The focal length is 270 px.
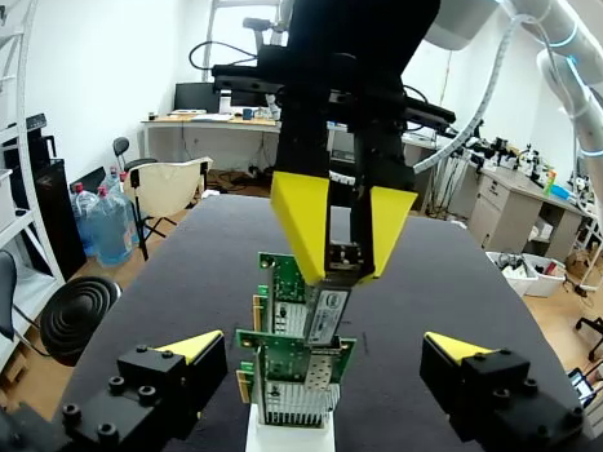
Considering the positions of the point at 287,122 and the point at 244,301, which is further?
the point at 244,301

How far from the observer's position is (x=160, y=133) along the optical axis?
2.62m

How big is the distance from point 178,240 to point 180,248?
2.9 cm

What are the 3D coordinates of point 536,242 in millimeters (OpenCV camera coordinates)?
(2006, 116, 1683)

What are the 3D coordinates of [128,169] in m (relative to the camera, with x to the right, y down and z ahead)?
(-1.385, -0.456, 1.819)

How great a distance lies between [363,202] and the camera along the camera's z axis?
0.12 m

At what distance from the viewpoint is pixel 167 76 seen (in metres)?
2.52

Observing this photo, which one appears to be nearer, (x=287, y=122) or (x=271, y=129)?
(x=287, y=122)

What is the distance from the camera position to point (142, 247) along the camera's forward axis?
139.2 centimetres

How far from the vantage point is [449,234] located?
596 mm

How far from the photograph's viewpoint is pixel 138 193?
1208 mm

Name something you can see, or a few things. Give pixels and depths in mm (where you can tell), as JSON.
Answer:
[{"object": "small silver optical module", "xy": [329, 304]}, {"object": "network cards", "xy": [292, 381], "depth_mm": 152}]

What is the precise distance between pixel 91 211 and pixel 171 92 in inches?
80.21

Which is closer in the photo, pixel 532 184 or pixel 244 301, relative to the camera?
pixel 244 301

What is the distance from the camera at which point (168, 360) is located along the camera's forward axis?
0.07 metres

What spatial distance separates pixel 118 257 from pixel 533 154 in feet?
12.57

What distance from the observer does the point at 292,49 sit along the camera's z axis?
0.420ft

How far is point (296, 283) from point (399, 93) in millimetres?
158
